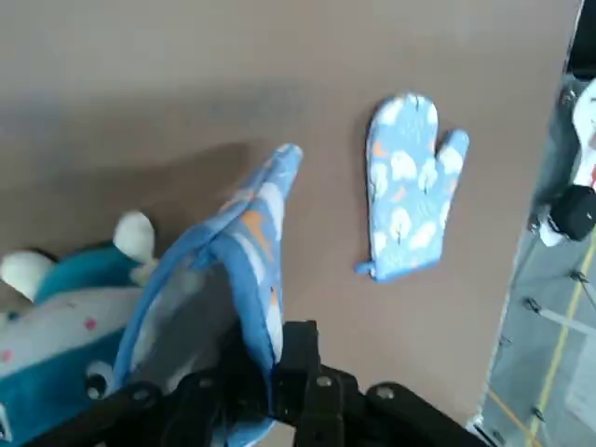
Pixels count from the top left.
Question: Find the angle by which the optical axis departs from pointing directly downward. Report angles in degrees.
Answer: 33

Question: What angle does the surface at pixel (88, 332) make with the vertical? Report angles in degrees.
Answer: 36

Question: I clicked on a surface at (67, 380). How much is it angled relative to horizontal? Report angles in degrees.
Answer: 32

